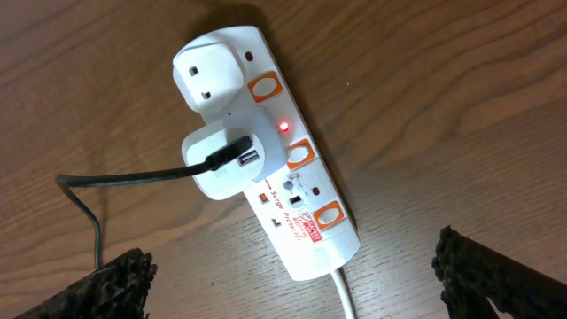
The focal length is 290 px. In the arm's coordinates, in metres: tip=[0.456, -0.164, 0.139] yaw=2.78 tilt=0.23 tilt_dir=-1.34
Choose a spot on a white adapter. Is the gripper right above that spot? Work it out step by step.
White adapter: pixel (215, 182)
Spot straight below the gripper: (303, 166)
Error right in the image: about -0.056 m
Error up in the image: about -0.004 m
Image right, in the arm's axes = (cos(yaw), sin(yaw)) = (cos(2.78), sin(2.78)) = (-0.935, 0.354)
Image up, in the arm's axes = (-sin(yaw), cos(yaw)) = (-0.354, -0.935)
Move = error right * image right + error up * image up = -0.056 * (-0.935, 0.354) + (-0.004) * (-0.354, -0.935) = (0.054, -0.016) m
New position = tip + move = (0.456, -0.164) + (0.054, -0.016) = (0.510, -0.180) m
Distance to move = sqrt(0.054^2 + (-0.016)^2) = 0.056 m
Lined up (within 0.02 m)? 0.056 >= 0.02, so no
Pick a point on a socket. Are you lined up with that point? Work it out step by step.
Socket: pixel (305, 199)
Spot straight below the gripper: (303, 166)
Error right in the image: about 0.003 m
Error up in the image: about -0.027 m
Image right, in the arm's axes = (cos(yaw), sin(yaw)) = (cos(2.78), sin(2.78)) = (-0.935, 0.354)
Image up, in the arm's axes = (-sin(yaw), cos(yaw)) = (-0.354, -0.935)
Move = error right * image right + error up * image up = 0.003 * (-0.935, 0.354) + (-0.027) * (-0.354, -0.935) = (0.007, 0.026) m
New position = tip + move = (0.456, -0.164) + (0.007, 0.026) = (0.463, -0.138) m
Distance to move = sqrt(0.007^2 + 0.026^2) = 0.027 m
Lined up (within 0.02 m)? 0.027 >= 0.02, so no
